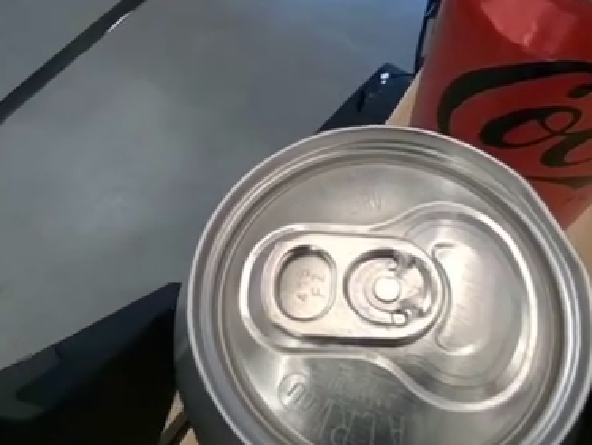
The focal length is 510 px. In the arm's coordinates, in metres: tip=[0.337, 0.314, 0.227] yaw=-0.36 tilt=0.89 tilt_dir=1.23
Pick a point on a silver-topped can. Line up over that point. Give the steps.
Silver-topped can: pixel (388, 303)
Going straight down, the gripper lands at: (337, 309)
Error right in the image ≈ 0.006 m
Error up in the image ≈ -0.013 m
Image right, in the arm's axes = (cos(yaw), sin(yaw)) = (cos(-0.36), sin(-0.36)) = (0.936, -0.352)
Image up, in the arm's axes = (-sin(yaw), cos(yaw)) = (0.352, 0.936)
Move = error right × image right + error up × image up = 0.006 × (0.936, -0.352) + (-0.013) × (0.352, 0.936) = (0.001, -0.014) m
Target = tip + move = (0.337, 0.314) + (0.001, -0.014) = (0.338, 0.300) m
Distance to move = √(0.001² + (-0.014)²) = 0.014 m
Lined up before the move (within 0.02 m)? 0.014 < 0.02, so yes
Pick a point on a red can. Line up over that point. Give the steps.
Red can: pixel (578, 73)
Going straight down, the gripper lands at: (337, 309)
Error right in the image ≈ 0.049 m
Error up in the image ≈ 0.039 m
Image right, in the arm's axes = (cos(yaw), sin(yaw)) = (cos(-0.36), sin(-0.36)) = (0.936, -0.352)
Image up, in the arm's axes = (-sin(yaw), cos(yaw)) = (0.352, 0.936)
Move = error right × image right + error up × image up = 0.049 × (0.936, -0.352) + 0.039 × (0.352, 0.936) = (0.060, 0.019) m
Target = tip + move = (0.337, 0.314) + (0.060, 0.019) = (0.397, 0.333) m
Distance to move = √(0.060² + 0.019²) = 0.063 m
Lined up before the move (within 0.02 m)? 0.063 ≥ 0.02, so no
